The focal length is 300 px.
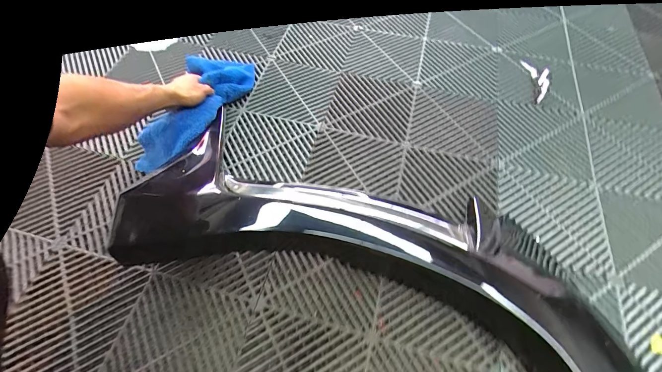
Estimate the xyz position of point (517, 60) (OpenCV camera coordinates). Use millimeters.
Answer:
(510, -344, 811)

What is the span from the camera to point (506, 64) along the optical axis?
781 mm

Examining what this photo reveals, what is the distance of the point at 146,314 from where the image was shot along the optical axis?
1.647 feet

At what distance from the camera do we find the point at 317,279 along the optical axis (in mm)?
532

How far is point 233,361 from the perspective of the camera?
1.536 ft

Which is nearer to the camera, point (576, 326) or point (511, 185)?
point (576, 326)

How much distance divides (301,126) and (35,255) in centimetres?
57.2

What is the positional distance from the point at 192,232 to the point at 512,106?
0.760 metres

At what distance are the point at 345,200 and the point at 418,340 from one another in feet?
0.831

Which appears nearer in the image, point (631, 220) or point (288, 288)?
point (288, 288)

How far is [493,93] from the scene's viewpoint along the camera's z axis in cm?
74.2

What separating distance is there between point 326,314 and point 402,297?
0.132m

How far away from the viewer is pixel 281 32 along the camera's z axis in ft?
2.950

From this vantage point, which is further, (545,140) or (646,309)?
(545,140)

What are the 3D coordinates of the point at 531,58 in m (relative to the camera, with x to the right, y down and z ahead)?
(0.539, -0.342, 0.797)

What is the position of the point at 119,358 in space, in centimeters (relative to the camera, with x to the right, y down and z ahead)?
(-33.4, 27.3, 46.9)

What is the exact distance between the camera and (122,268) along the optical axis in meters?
0.546

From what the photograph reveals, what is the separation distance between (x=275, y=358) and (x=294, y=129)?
0.469 meters

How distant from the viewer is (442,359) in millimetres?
465

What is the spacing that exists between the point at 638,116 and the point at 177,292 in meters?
1.076

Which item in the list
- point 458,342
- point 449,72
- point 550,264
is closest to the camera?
point 458,342

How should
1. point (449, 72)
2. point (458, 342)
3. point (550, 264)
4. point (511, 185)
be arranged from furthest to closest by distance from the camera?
point (449, 72) > point (511, 185) > point (550, 264) > point (458, 342)

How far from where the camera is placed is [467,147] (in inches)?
26.45
